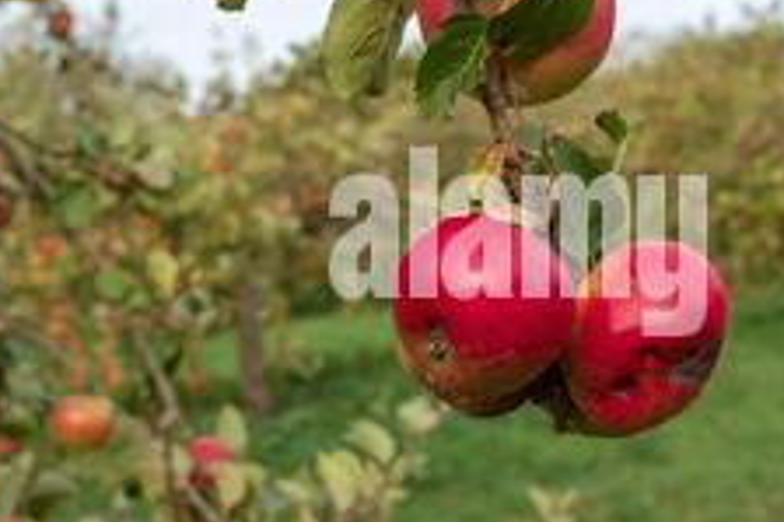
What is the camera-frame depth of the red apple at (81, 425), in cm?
203.1
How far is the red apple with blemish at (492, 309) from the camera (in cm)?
66.7
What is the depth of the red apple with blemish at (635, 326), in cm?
69.6
